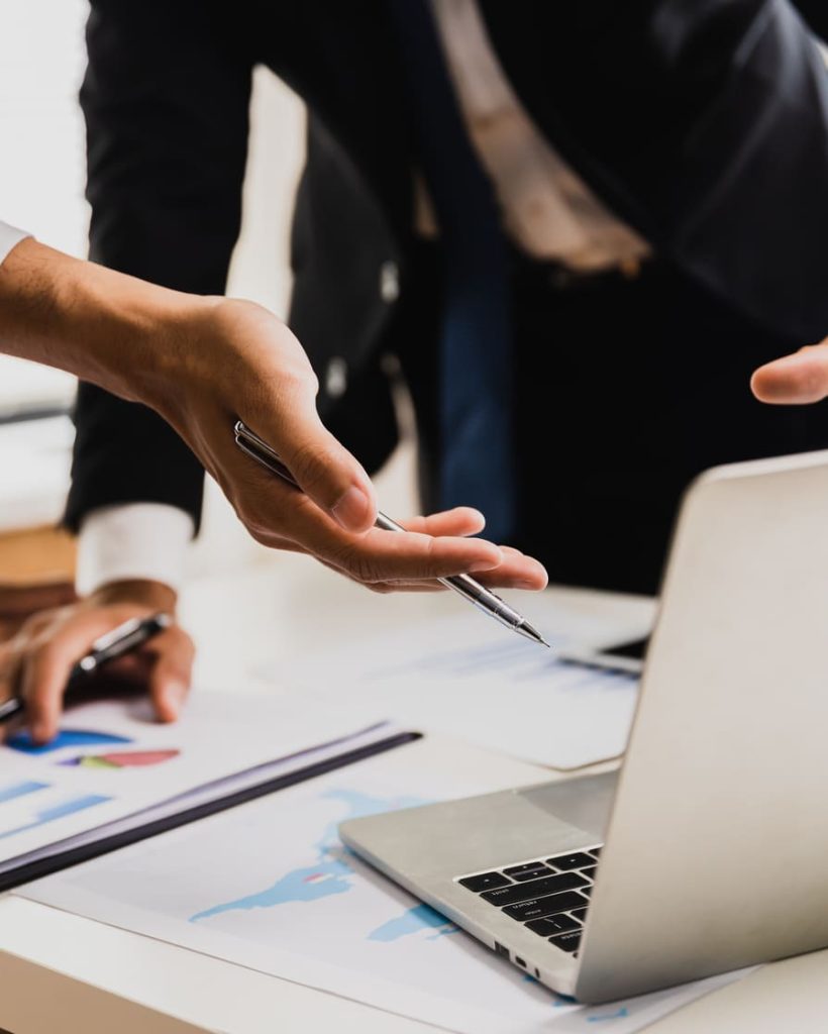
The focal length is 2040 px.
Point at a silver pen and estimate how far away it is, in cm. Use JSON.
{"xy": [392, 525], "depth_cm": 86.9}
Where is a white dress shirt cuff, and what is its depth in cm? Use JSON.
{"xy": [133, 545], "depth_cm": 121.0}
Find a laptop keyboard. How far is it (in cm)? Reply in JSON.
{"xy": [542, 895], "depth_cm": 77.2}
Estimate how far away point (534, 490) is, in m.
1.521
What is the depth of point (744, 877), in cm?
71.2
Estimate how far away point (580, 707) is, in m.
1.048
